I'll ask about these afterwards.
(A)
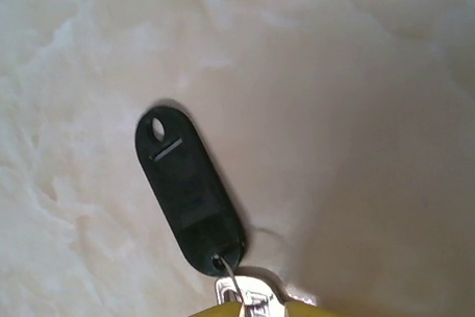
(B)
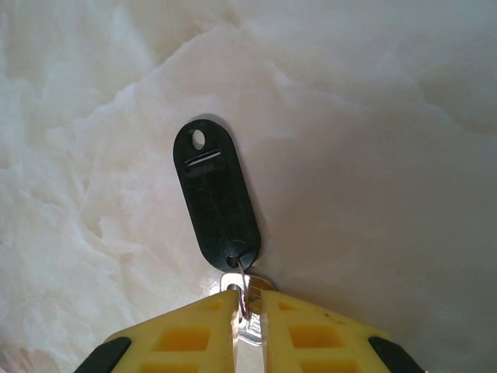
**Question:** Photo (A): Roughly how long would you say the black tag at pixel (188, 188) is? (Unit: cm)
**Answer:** roughly 4.5 centimetres

